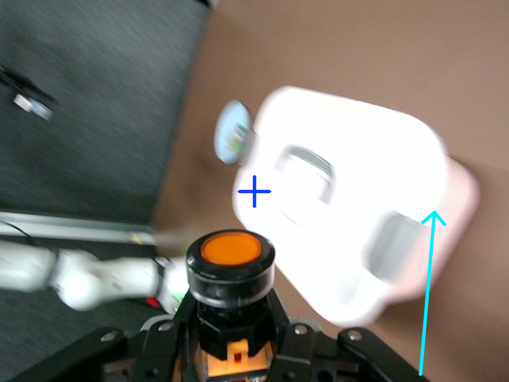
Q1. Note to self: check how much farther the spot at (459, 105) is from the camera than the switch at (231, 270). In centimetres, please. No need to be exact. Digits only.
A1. 29

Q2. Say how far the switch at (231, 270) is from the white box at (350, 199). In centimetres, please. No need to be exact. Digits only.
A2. 25

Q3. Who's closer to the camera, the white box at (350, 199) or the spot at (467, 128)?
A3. white box at (350, 199)

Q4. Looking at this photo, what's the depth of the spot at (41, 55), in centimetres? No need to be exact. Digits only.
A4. 122

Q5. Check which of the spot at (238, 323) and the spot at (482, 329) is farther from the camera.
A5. spot at (482, 329)

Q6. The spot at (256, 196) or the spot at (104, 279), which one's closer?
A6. spot at (256, 196)

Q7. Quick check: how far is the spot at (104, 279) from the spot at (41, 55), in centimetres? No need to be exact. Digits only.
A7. 98

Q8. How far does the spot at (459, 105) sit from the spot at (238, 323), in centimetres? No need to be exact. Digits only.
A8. 43

